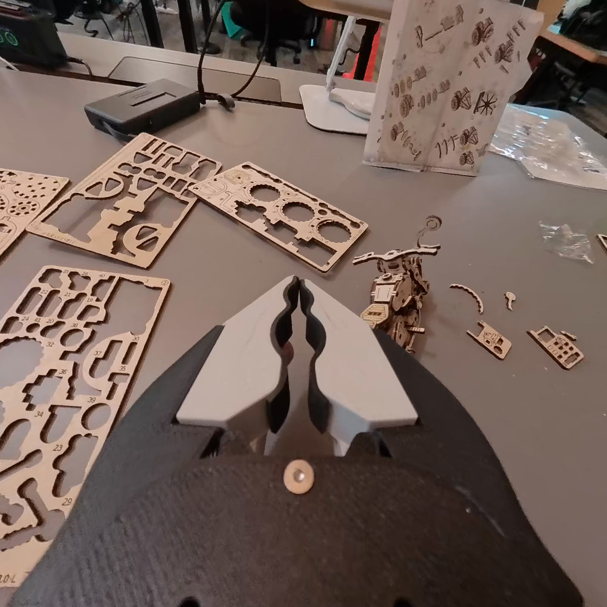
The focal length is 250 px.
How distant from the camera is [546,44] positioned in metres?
1.666

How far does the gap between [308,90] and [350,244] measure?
0.376 m

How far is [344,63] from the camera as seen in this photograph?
9.361 ft

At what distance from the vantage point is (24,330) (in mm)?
162

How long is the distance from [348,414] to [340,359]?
0.060 feet

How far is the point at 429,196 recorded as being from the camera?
324 mm

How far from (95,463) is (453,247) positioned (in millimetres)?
316

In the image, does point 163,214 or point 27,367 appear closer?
point 27,367

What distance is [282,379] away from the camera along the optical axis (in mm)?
75

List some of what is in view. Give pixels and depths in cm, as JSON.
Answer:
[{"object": "grey bench", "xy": [506, 417], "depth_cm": 18.0}, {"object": "half-built motorcycle", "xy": [399, 295], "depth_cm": 17.2}]

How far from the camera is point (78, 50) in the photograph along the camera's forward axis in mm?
407

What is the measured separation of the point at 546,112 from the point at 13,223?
96.0 cm

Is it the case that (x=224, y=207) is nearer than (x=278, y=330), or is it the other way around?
(x=278, y=330)

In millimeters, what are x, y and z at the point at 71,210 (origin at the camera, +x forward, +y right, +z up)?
(224, -204, 82)

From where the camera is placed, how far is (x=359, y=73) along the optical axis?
5.365ft

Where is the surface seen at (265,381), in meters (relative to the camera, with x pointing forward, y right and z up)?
(0.074, -0.011, -0.023)

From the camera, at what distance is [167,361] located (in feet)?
0.552

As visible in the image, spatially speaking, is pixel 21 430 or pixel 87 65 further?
pixel 87 65
